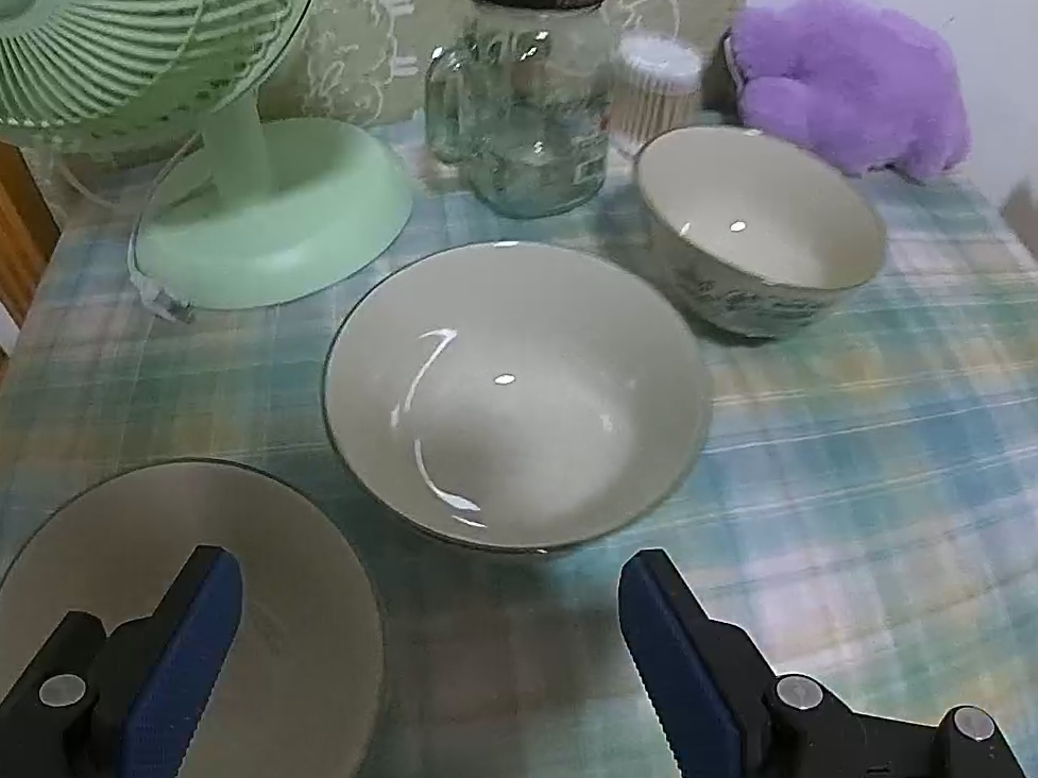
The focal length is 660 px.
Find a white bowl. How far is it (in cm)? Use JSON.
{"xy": [513, 393], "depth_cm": 25.7}
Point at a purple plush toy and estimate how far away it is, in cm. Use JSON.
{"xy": [837, 77], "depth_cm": 35.1}
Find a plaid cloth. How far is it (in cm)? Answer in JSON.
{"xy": [925, 499], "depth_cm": 23.8}
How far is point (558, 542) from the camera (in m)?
0.179
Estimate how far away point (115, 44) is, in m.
0.184
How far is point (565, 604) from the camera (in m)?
0.230
